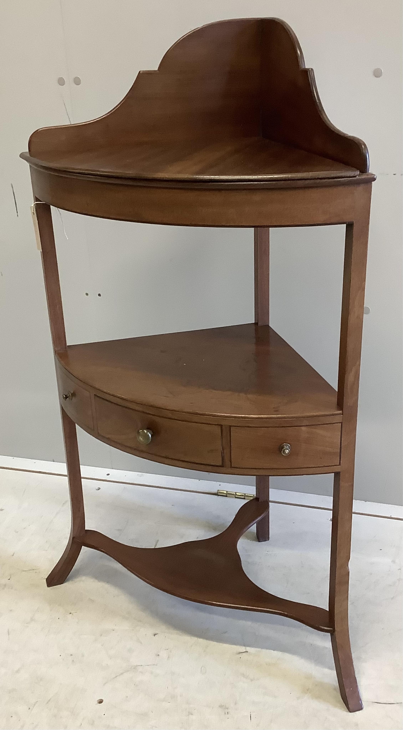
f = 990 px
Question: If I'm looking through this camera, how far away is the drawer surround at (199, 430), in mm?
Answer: 1681

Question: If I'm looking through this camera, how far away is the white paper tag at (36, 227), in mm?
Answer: 1848

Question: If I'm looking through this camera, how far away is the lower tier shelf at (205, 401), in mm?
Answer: 1705

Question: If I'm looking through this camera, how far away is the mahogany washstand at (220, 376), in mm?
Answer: 1809

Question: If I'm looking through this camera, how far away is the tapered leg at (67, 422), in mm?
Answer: 1990

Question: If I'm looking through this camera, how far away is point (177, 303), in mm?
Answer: 2279

